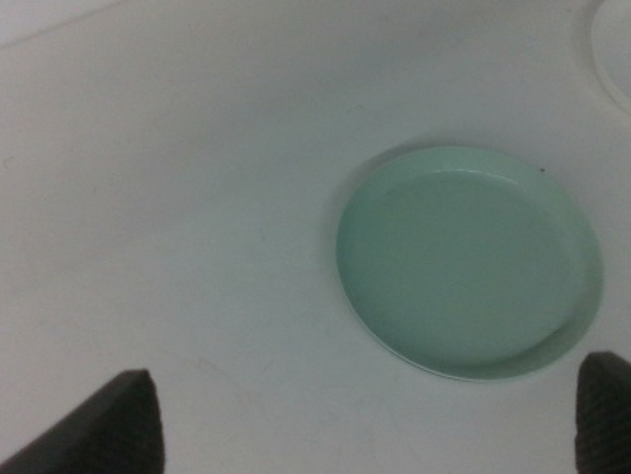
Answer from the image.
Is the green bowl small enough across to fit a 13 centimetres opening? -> no
